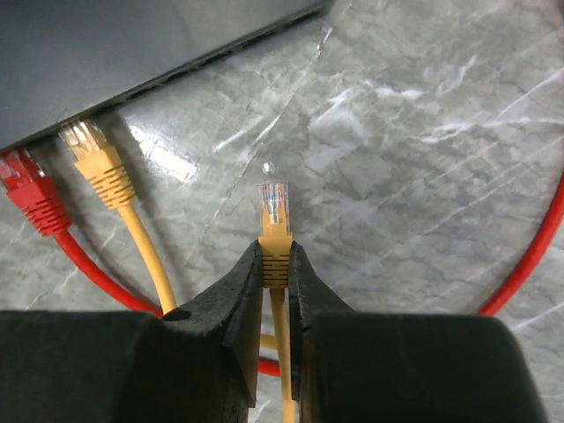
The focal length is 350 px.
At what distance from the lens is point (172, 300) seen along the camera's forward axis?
0.15 m

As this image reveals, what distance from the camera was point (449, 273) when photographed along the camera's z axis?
0.17m

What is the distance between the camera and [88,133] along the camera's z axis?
4.89 inches

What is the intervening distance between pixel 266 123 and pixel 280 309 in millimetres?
76

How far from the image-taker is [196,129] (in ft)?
0.46

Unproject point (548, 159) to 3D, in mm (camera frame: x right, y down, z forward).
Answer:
(113, -22, 149)

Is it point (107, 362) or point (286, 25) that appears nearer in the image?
point (107, 362)

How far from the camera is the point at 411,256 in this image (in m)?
0.16

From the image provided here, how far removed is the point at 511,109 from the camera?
0.467 ft

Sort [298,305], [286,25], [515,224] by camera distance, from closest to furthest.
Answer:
1. [298,305]
2. [286,25]
3. [515,224]

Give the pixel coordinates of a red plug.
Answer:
(22,176)

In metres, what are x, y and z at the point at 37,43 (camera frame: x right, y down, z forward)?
(-0.078, -0.052, 0.107)

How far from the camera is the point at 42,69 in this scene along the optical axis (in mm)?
109

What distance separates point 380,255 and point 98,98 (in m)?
0.13

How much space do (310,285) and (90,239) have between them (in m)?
0.11

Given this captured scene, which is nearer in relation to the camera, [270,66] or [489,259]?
[270,66]

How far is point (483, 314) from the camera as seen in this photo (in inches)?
6.96

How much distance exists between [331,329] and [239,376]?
0.187 ft
